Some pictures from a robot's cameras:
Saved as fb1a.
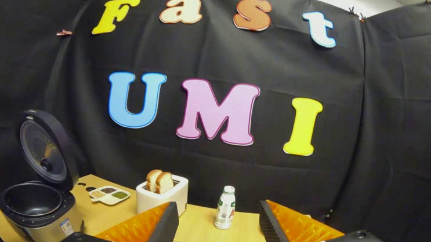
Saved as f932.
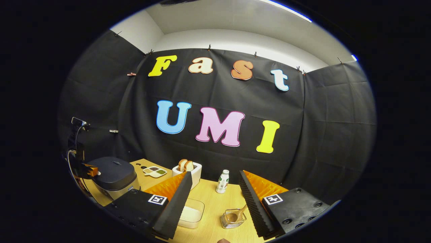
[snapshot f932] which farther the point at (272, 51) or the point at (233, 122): The point at (272, 51)
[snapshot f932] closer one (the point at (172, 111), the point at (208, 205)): The point at (208, 205)
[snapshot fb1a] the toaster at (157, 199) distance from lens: 502mm
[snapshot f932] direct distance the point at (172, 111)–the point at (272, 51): 1551mm
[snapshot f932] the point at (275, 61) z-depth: 948mm
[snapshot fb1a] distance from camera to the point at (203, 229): 555mm
